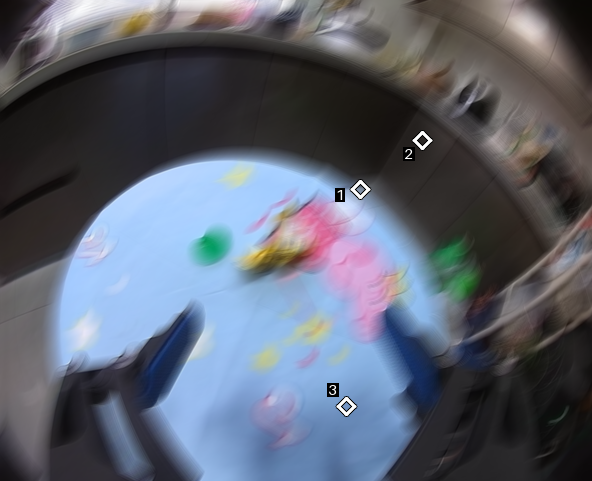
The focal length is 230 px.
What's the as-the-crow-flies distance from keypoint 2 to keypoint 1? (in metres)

0.56

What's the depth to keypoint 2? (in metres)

1.11

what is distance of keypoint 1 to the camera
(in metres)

1.47

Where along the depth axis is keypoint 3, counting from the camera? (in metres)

0.20

